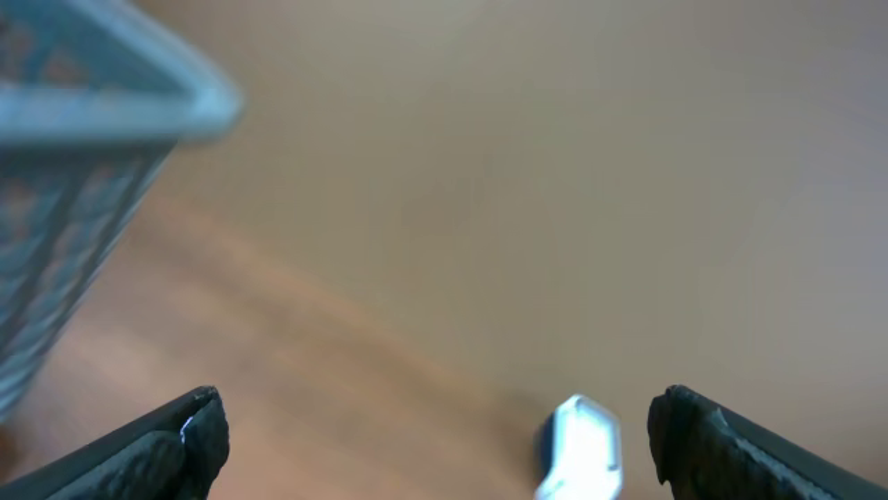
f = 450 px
Up or down in my own frame, to aim at the grey basket near (131, 111)? Use a full sentence. In the wrist camera image, pointing straight at the grey basket near (131, 111) requires the gripper to move up.
What's the along-axis gap between the gripper tips and the grey basket near (131, 111), in millimeters? No need to be exact. Use a full sentence. Measured along the approach axis, the fingertips are short of the grey basket near (131, 111) by 108 mm.
left or right for the grey basket near (131, 111)
Use a full sentence. The grey basket near (131, 111) is positioned to the gripper's left.
